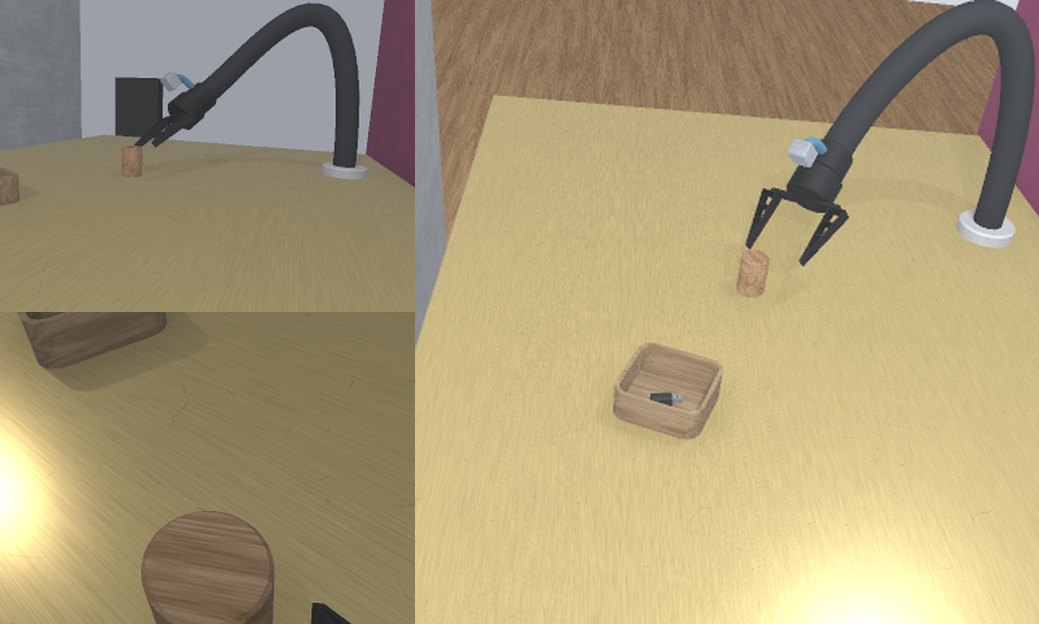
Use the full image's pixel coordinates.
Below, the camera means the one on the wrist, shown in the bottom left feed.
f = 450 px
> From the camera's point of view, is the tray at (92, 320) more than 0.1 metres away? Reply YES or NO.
YES
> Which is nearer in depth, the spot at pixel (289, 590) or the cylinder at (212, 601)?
the cylinder at (212, 601)
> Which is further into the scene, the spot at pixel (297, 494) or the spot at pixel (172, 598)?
the spot at pixel (297, 494)
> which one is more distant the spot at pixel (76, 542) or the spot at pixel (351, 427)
the spot at pixel (351, 427)
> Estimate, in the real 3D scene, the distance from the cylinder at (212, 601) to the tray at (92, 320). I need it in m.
0.224 metres
